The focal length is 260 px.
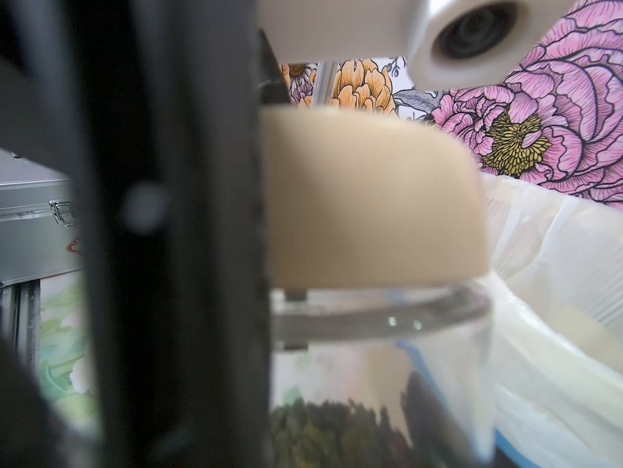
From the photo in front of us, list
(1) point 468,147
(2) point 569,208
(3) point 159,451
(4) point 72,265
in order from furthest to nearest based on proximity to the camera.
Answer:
(1) point 468,147
(4) point 72,265
(2) point 569,208
(3) point 159,451

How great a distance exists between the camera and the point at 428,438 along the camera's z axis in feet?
0.25

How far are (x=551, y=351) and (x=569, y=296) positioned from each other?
264mm

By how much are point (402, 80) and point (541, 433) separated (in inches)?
23.79

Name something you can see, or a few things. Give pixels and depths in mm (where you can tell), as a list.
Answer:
- clear glass jar [375,344]
- aluminium case [3,227]: 323 mm
- tan lid [370,198]

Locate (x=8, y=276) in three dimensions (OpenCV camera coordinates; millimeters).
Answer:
(-438, 56, 350)

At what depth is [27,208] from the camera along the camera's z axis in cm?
33.1

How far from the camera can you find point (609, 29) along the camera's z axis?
1.216ft

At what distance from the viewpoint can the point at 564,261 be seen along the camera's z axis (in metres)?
0.30

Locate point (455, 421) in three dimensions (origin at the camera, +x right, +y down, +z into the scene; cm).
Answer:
(8.4, 10.2, 15.4)

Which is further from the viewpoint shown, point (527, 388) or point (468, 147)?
point (468, 147)

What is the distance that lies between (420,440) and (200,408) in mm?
75

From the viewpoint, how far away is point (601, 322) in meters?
0.30

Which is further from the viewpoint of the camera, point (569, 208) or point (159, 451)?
point (569, 208)

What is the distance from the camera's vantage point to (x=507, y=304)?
0.13 m

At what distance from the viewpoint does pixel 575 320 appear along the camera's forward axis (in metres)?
0.31

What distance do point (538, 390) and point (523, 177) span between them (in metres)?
0.44

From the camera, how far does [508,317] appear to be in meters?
0.13
